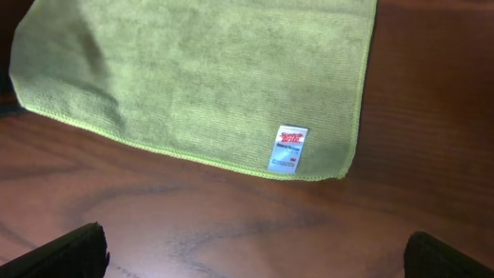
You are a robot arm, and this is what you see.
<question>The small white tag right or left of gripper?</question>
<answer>Right.</answer>
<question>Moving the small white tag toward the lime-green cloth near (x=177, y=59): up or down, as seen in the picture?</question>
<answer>Up.</answer>
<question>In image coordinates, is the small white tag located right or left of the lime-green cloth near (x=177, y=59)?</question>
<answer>Right.</answer>
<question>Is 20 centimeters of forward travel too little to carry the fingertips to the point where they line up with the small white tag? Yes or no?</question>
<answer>No.</answer>
